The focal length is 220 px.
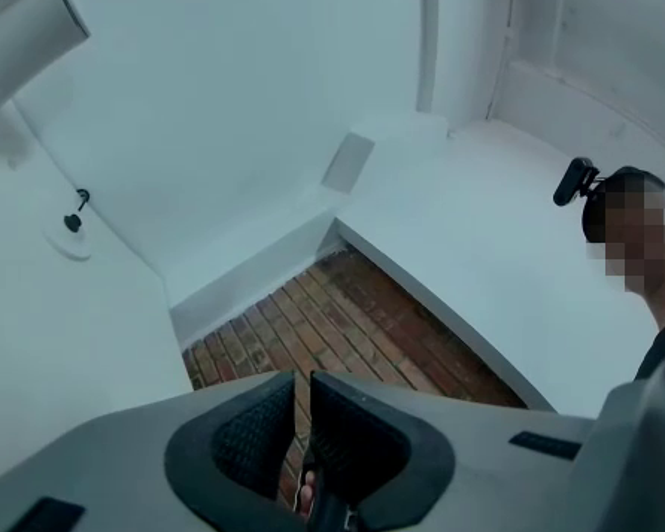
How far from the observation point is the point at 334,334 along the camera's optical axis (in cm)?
68.9

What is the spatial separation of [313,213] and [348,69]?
0.502 m

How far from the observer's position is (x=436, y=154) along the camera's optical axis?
0.992 metres

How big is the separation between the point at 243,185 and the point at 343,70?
1.632 feet

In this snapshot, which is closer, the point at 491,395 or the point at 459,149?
the point at 491,395

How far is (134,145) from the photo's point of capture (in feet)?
1.192

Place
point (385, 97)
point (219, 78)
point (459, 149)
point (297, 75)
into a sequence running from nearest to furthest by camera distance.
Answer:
point (219, 78)
point (297, 75)
point (385, 97)
point (459, 149)

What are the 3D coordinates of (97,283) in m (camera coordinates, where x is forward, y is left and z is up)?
(0.288, 0.433, -0.036)

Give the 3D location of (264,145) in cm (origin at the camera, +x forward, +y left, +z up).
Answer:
(60.1, 19.5, 36.2)

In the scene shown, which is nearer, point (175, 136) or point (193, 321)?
point (175, 136)

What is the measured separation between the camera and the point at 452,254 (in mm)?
672

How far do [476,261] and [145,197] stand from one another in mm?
959

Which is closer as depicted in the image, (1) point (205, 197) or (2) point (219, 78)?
(2) point (219, 78)

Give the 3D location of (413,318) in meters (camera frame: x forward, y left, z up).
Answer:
(0.707, -0.262, -0.167)

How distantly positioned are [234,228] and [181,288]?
0.869 feet

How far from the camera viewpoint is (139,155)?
0.385 meters

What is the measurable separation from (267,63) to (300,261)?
0.631 metres

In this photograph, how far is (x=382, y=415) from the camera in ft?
0.225

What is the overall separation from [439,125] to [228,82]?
2.852 ft

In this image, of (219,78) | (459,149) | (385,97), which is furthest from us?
(459,149)

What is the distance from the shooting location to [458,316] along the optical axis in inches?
22.24

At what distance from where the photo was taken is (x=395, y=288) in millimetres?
774

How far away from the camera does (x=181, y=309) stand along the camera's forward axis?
0.577 m
